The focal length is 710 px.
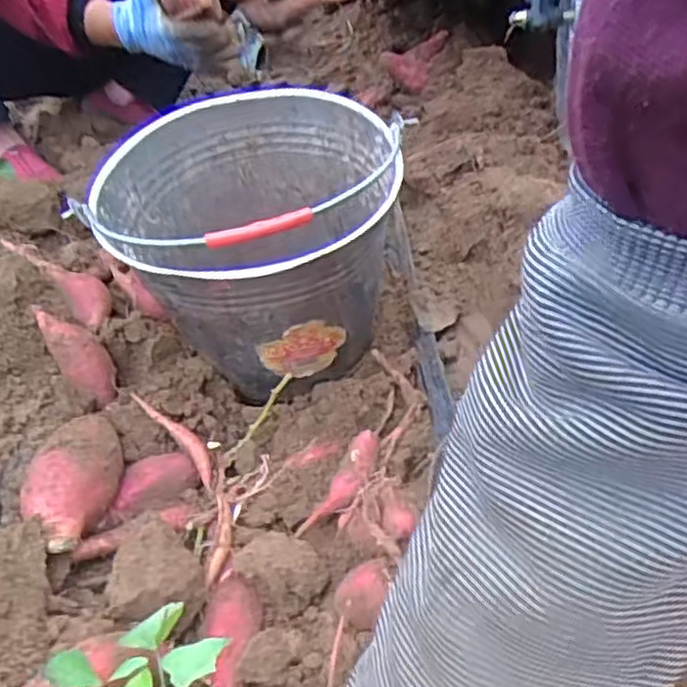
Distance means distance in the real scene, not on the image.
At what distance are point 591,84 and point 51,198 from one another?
0.992m

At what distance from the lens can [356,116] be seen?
809 millimetres

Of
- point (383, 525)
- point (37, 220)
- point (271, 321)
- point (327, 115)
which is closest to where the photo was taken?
point (383, 525)

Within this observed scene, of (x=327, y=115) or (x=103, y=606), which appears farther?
(x=327, y=115)

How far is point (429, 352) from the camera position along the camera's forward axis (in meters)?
0.813

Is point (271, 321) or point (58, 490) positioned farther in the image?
point (271, 321)

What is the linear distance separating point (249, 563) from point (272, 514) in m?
0.071

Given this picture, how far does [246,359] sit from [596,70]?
0.662 metres

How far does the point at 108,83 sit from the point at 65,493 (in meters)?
1.076

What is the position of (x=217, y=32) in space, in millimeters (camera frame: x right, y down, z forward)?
(-169, -417, 956)

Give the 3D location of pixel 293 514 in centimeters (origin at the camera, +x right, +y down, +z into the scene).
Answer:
(-4.9, 16.6, 69.7)

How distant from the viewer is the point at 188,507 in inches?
28.28

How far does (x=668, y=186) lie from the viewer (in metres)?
0.170

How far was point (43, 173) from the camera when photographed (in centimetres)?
114.4

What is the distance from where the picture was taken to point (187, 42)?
970 mm

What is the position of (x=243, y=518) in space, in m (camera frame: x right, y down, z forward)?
(-0.096, 0.168, 0.687)

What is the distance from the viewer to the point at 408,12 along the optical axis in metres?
2.344

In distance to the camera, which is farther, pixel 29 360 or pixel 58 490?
pixel 29 360

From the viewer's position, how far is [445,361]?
2.637 ft

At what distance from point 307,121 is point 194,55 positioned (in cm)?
25.1

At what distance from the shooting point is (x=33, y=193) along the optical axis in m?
1.020

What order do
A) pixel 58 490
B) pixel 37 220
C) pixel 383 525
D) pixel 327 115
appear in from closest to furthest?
pixel 383 525 → pixel 58 490 → pixel 327 115 → pixel 37 220

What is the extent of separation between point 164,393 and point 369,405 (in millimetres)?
233
